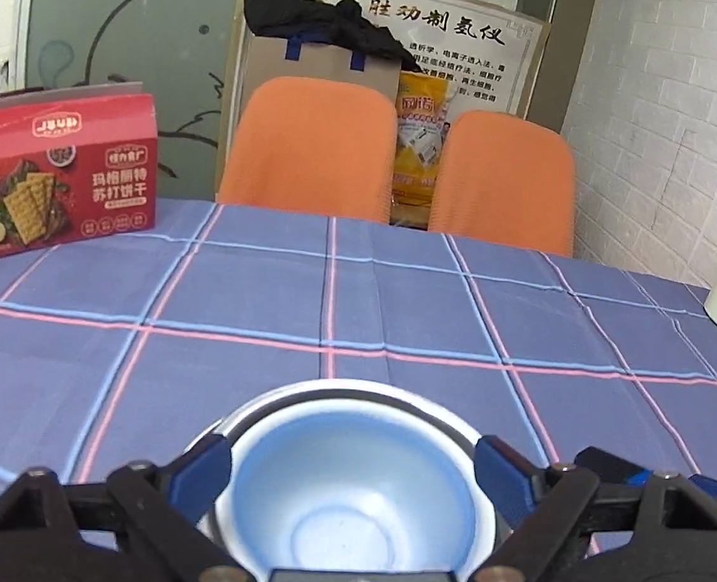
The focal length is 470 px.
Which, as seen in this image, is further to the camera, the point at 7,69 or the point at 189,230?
the point at 7,69

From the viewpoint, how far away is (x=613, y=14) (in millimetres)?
1093

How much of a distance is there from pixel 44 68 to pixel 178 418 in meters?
1.643

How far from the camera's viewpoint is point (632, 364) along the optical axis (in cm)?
43.1

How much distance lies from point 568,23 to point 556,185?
2.188ft

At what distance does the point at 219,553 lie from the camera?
64 mm

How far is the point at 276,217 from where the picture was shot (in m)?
0.586

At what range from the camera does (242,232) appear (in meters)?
0.534

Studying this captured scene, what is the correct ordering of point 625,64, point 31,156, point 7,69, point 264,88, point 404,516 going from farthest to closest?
1. point 7,69
2. point 625,64
3. point 264,88
4. point 31,156
5. point 404,516

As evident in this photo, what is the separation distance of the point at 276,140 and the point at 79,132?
0.586 meters

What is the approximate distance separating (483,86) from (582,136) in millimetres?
347

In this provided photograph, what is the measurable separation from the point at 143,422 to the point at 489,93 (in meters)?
1.438

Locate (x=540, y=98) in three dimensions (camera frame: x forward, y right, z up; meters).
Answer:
(1.380, 0.591, 0.645)

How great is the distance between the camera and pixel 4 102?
1.201 ft

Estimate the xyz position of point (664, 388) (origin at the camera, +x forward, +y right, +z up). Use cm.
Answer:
(40.2, 31.4, -9.4)

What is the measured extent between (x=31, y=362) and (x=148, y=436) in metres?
0.123

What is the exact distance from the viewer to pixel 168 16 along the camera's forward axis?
1237 millimetres

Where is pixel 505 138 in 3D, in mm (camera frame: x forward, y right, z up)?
(1031, 342, 363)

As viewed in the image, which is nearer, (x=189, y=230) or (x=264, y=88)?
(x=189, y=230)

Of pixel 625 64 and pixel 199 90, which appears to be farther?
pixel 199 90

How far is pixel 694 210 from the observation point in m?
0.802

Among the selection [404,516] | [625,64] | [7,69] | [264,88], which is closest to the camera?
[404,516]

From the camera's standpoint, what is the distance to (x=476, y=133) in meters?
1.019
